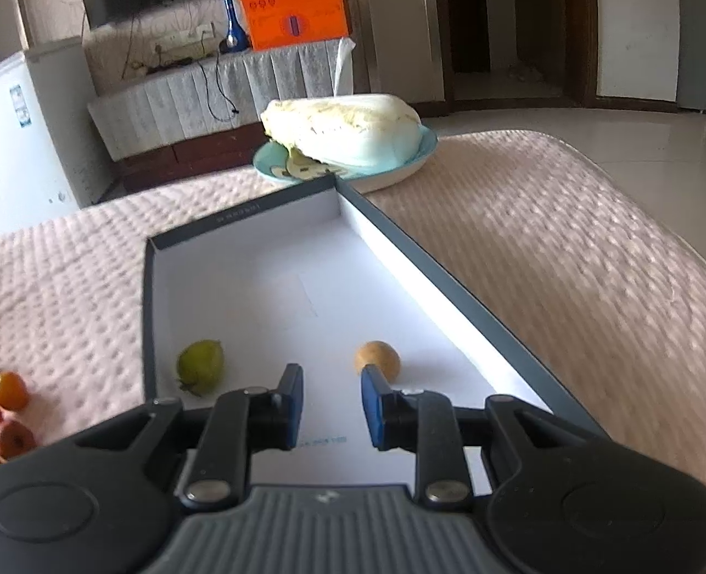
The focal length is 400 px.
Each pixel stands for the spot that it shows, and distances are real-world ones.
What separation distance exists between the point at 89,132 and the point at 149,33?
0.603 metres

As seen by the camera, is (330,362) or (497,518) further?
(330,362)

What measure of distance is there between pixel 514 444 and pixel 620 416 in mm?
162

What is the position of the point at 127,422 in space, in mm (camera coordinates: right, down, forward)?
(-47, 29, 73)

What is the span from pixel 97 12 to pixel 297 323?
2.196 meters

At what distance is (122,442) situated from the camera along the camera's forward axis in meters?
0.069

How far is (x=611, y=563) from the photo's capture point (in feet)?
0.118

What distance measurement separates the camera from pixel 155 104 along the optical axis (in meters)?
1.496

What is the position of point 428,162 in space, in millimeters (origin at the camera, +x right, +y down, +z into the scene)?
(85, -138, 436)

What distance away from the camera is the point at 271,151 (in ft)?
1.488

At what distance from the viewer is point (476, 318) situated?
206 mm

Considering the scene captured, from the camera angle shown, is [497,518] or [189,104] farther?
[189,104]

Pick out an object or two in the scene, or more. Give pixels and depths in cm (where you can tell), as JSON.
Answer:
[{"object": "blue plate", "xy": [268, 163]}, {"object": "green fruit", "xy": [201, 367], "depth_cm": 21.6}, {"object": "brown fruit", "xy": [376, 360]}]

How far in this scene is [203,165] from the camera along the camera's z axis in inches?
66.88

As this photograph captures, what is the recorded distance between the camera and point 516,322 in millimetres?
243

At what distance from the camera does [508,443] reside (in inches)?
2.80

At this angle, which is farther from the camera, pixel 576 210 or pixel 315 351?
pixel 576 210

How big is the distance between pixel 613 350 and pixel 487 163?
27.7cm
